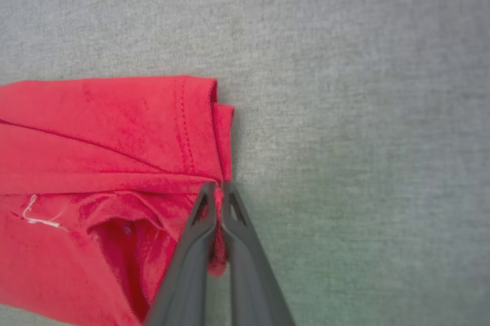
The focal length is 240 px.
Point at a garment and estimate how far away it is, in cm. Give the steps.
Location: (58, 169)
Endpoints: (65, 81), (65, 321)
Span in pixels = 321 - 81 = 240 px
Real span ~ 14.1 cm
Distance from the camera = focal length * real span / span in pixels = 240 * 14.1 / 240 = 14.1 cm
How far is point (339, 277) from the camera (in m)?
0.101
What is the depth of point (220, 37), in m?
0.113
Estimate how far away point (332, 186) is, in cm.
10.1
